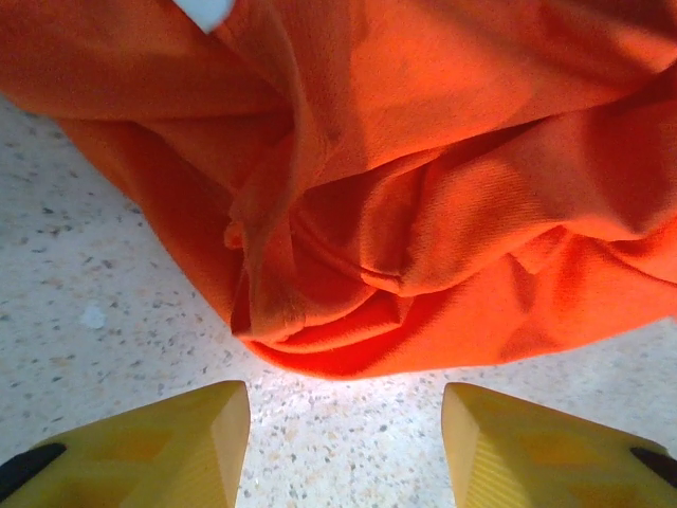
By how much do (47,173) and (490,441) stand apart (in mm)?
149

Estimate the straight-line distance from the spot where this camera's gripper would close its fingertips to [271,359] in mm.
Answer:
70

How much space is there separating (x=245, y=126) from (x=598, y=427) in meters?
0.12

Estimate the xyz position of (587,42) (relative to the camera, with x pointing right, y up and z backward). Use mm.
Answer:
(93, 78, -152)

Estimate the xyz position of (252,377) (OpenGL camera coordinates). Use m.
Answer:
(-0.035, -0.050, -0.167)

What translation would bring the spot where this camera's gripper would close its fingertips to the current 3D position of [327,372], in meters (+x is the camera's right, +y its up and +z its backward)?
(-0.006, -0.014, -0.073)

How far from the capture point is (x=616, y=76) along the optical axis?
0.16 meters

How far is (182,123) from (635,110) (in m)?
0.17

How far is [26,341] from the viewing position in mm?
138

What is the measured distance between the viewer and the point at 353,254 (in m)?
0.14

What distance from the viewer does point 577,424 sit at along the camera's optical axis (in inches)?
2.73

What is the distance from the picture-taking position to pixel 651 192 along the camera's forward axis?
0.482ft

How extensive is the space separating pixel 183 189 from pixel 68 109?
39mm

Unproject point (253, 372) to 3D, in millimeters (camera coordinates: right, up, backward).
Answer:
(-35, -49, -171)

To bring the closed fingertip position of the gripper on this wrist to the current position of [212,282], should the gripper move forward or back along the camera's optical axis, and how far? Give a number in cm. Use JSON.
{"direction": "forward", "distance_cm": 4.9}

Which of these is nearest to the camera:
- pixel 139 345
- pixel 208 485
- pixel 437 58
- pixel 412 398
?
pixel 208 485

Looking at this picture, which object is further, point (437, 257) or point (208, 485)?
point (437, 257)

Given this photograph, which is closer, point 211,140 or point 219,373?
point 211,140

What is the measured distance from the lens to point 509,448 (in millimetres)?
63

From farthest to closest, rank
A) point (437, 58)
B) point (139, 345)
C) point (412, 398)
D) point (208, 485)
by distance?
point (412, 398) > point (139, 345) > point (437, 58) > point (208, 485)

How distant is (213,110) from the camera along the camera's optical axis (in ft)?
0.42

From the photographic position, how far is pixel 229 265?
143 millimetres

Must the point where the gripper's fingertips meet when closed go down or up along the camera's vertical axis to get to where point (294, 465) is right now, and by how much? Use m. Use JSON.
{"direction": "down", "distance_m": 0.061}

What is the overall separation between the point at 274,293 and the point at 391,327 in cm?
6.1

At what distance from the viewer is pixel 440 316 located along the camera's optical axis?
0.17 metres

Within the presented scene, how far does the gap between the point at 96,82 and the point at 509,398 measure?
136mm

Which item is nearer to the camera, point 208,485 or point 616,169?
point 208,485
